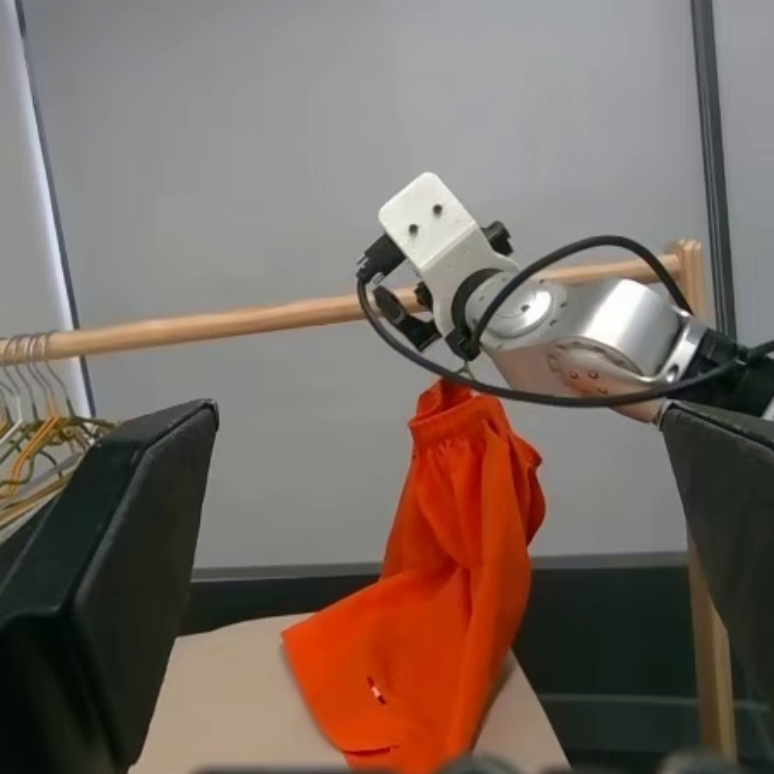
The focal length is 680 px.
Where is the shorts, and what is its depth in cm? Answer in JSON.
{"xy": [452, 576], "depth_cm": 56.6}
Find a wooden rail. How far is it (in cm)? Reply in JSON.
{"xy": [221, 324], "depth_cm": 66.6}
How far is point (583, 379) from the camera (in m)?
0.364
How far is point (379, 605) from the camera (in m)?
0.586
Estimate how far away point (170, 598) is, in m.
0.082
